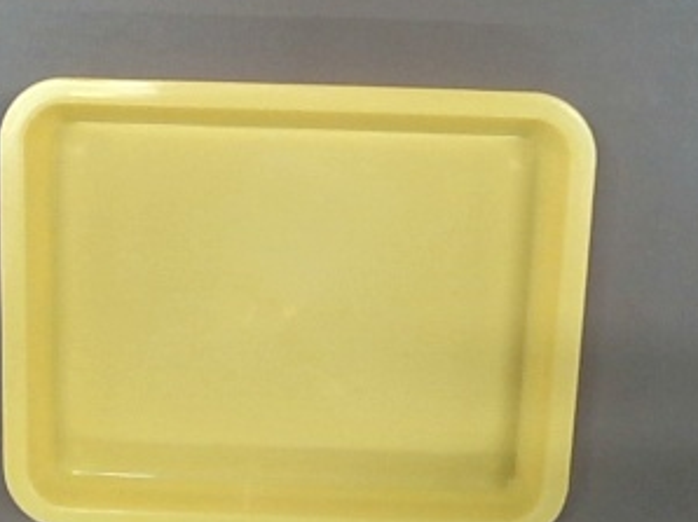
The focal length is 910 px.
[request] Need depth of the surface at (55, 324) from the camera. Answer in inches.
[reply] 21.1 in
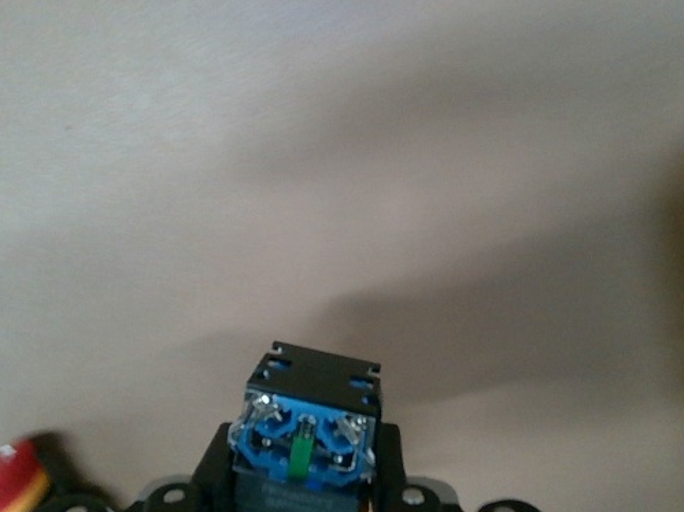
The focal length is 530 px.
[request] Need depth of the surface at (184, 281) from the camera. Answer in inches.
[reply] 7.9 in
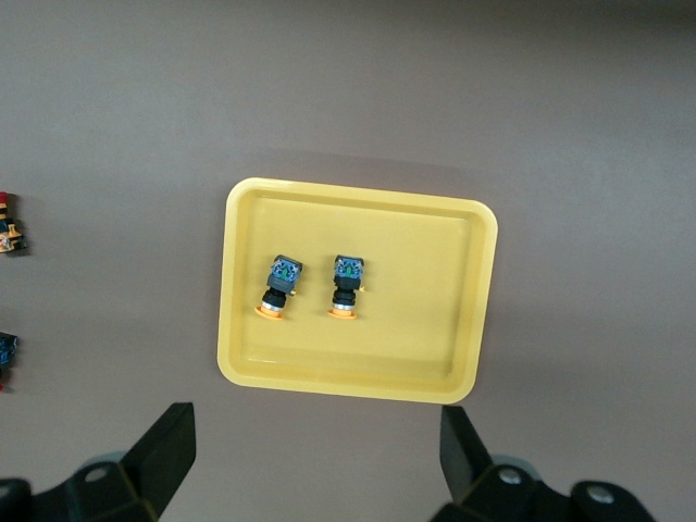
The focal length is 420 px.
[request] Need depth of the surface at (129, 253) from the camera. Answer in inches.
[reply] 21.5 in
